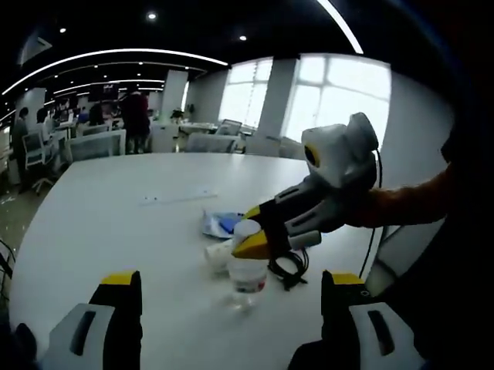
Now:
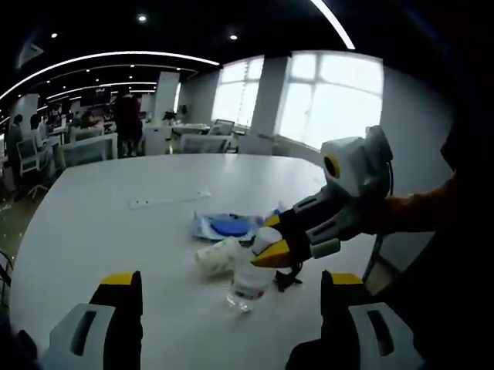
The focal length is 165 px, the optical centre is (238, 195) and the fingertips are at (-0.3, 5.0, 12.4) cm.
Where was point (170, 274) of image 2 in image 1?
[178, 271]
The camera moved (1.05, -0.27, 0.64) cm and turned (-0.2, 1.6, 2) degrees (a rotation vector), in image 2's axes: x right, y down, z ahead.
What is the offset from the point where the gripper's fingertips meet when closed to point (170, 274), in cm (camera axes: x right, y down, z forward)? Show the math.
In image 1: (178, 271)
Lens distortion: too large to triangulate
Depth by eye ~ 29.5 cm
Right of the camera ~ -14.2 cm
Down from the camera ~ 16.6 cm
From the fingertips = (right, down, depth) - fingertips = (-14.2, 16.6, 29.5) - (-0.3, 5.0, 12.4) = (-13.9, 11.6, 17.1) cm
Between the fingers? no
